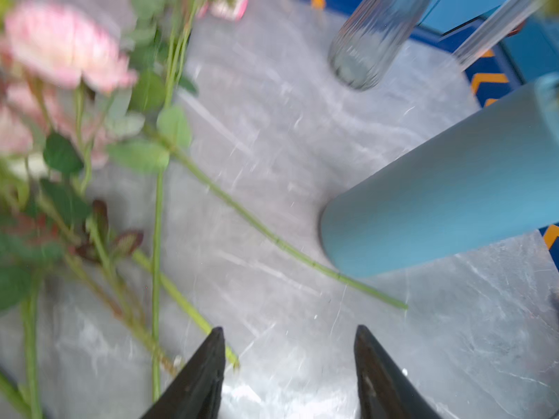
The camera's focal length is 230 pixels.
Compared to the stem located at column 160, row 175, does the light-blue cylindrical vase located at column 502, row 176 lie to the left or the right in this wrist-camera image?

Right

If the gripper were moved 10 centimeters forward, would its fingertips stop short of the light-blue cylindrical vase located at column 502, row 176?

No

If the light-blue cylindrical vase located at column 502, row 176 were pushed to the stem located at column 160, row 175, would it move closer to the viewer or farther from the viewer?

Farther

